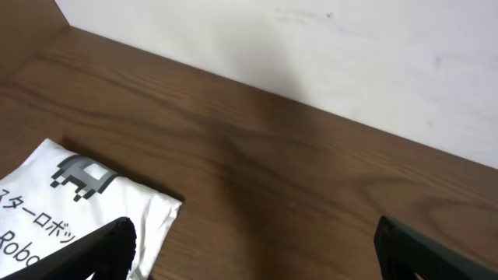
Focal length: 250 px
How far sideways must you move the gripper to be aligned with the white cloth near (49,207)? Answer: Left: 22.6cm
By how much should the gripper move forward to bring its tips level with the white cloth? Answer: Approximately 14.9cm
